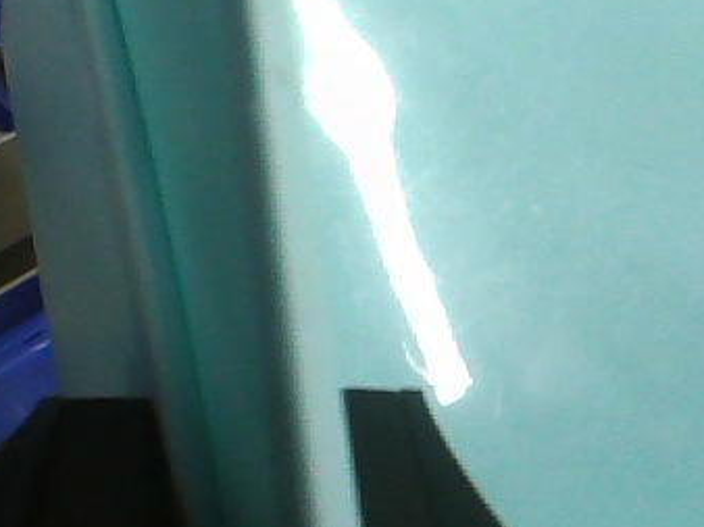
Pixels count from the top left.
[request] Is the pale blue bin at <571, 19> farther from the camera than the spot at <73, 486>?
[reply] Yes.
[request] Tell me: the spot at <184, 246> or the spot at <446, 328>, which is nearer the camera?
[reply] Pretty sure it's the spot at <184, 246>.
[request] How far back from the lens is the spot at <234, 500>?
[reply] About 10 centimeters.
[request] is the spot at <65, 159> behind the spot at <11, 40> depth-wise
[reply] No.
[request] How far off is the spot at <657, 363> from whoever took this picture?
[reply] Roughly 22 centimeters.
[request] How far do you reckon the pale blue bin at <571, 19> is from the spot at <184, 246>?
[reply] About 14 centimeters.
